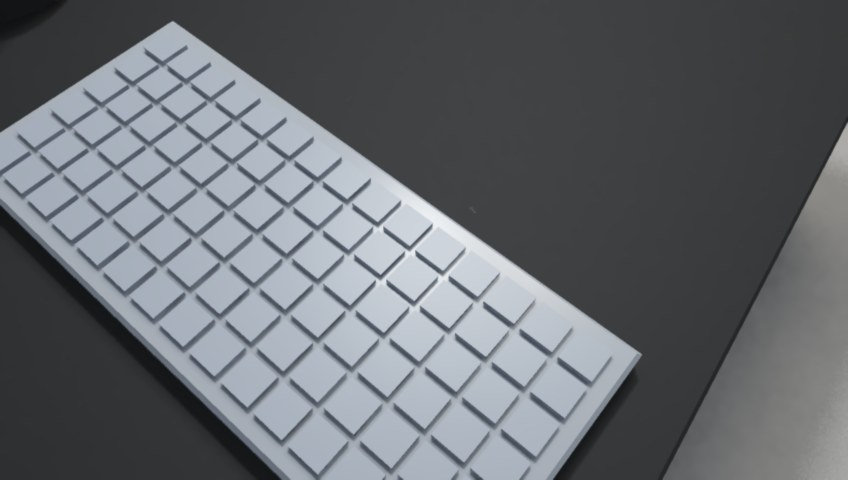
The distance from the spot at pixel column 811, row 262 to the keyboard seen at column 301, row 279 is 1.086 metres.
The direct distance between the spot at pixel column 166, row 331 and the spot at pixel column 679, row 275 works out to 0.227 metres.
From the camera's viewpoint, the closer of the keyboard seen at column 301, row 279 and the spot at pixel column 811, row 262 is the keyboard seen at column 301, row 279.
The depth of the spot at pixel column 299, row 358 is 0.269 metres.
The camera sees the spot at pixel column 227, row 413 at a depth of 0.257 metres.
The image puts the spot at pixel column 327, row 20 at a depth of 0.391 metres.
